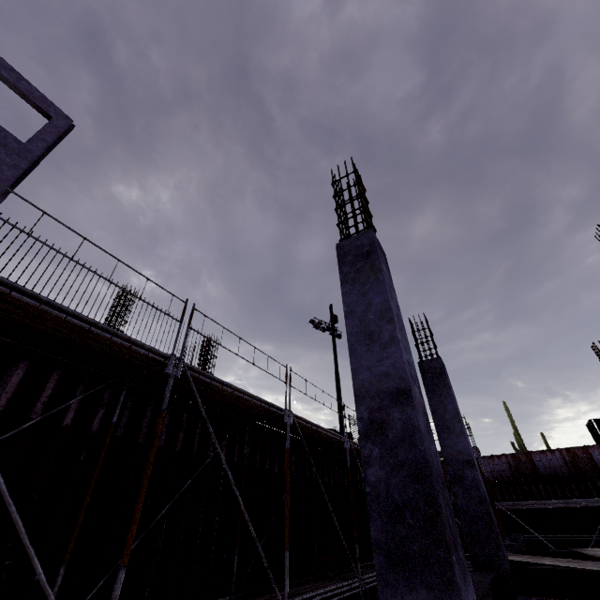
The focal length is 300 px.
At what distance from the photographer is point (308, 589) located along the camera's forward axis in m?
7.82

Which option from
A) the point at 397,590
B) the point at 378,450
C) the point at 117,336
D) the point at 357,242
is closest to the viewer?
the point at 397,590

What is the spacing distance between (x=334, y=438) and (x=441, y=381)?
5445mm

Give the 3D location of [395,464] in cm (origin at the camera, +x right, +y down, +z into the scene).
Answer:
(86, 149, 271)

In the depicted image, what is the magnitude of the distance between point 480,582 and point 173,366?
18.8 feet

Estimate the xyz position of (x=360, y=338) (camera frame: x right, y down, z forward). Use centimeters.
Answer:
(72, 46, 357)

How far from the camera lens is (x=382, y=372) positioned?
10.6 feet

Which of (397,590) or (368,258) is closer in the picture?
(397,590)

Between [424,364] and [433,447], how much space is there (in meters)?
5.38

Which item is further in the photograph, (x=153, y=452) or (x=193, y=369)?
(x=193, y=369)

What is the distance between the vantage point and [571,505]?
1177 cm

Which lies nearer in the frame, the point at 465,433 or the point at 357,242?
the point at 357,242

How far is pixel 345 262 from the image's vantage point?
4.36 meters

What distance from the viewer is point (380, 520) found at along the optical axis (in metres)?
2.55

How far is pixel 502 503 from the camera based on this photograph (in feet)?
38.5

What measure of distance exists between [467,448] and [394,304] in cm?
486

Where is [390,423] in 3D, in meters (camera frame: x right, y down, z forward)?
(0.88, 1.20, 2.91)

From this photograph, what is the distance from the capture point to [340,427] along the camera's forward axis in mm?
18266

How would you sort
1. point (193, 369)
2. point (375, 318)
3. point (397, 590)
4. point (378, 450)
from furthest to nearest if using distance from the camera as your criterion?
point (193, 369) → point (375, 318) → point (378, 450) → point (397, 590)

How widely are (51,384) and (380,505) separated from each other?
5816mm

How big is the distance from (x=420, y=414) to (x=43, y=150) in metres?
15.8

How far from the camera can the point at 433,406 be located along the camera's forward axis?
7.34 meters

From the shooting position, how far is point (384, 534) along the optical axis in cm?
248
